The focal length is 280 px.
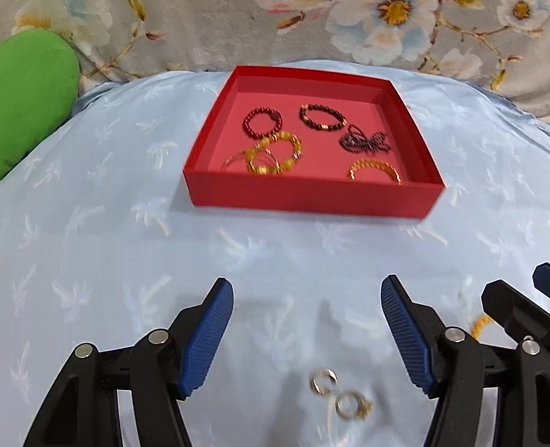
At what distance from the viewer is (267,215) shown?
262 mm

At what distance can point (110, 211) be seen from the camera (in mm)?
258

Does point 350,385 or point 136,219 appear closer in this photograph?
point 350,385

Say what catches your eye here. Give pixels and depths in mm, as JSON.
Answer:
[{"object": "red tray", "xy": [309, 196], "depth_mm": 245}, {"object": "pale blue cloth", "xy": [78, 230], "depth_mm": 241}]

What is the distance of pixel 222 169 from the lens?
300mm

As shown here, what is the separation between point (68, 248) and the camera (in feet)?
0.747

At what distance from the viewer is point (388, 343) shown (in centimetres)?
18.5

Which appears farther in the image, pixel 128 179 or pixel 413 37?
pixel 413 37

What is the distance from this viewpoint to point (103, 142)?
0.333m

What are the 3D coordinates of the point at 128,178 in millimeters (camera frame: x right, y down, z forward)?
(-170, -48, 289)

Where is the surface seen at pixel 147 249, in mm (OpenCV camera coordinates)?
(-115, 24, 233)

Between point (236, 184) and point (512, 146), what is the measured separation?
50.8 centimetres

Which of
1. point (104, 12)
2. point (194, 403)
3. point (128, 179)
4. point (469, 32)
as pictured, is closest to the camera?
point (194, 403)

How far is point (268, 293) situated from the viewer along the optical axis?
21.3cm

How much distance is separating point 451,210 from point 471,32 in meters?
0.449

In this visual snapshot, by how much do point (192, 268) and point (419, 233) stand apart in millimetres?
215

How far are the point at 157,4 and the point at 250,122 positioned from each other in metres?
0.308

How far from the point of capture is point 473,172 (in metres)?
0.313
